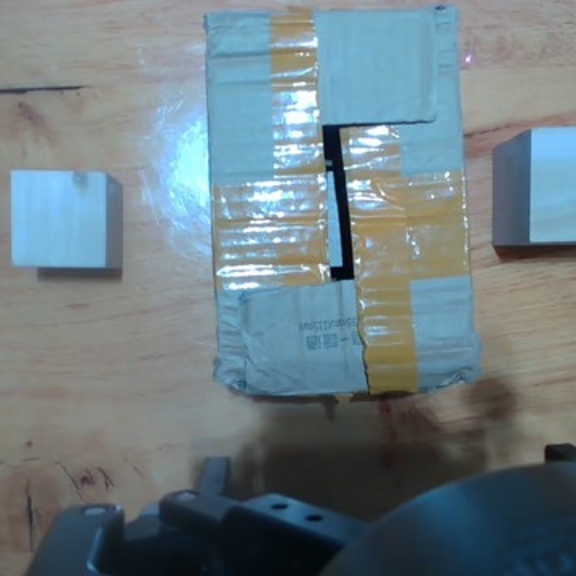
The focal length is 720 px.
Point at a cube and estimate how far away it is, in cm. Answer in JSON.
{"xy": [572, 173], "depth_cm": 36.6}
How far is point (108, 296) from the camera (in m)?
0.427
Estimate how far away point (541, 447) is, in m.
0.430
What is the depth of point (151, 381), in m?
0.428
